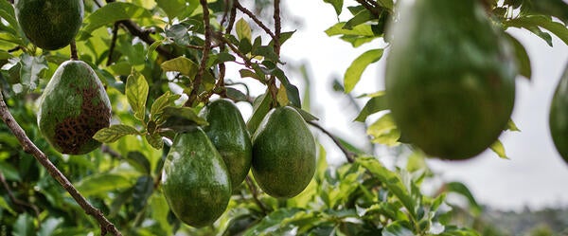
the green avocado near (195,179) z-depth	1177 millimeters
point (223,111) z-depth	1302 millimeters
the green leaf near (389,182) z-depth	1778 millimeters
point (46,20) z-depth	1299 millimeters
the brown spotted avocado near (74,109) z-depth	1288 millimeters
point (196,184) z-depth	1175 millimeters
